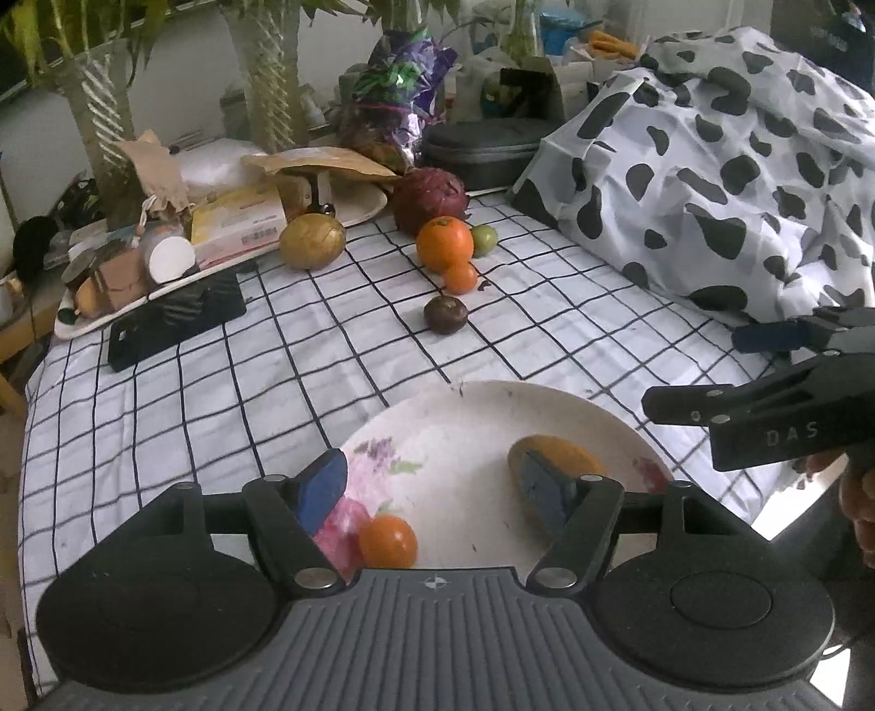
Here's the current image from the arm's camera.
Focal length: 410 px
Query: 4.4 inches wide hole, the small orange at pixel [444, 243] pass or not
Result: yep
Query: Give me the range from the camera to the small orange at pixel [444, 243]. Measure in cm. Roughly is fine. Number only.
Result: 34
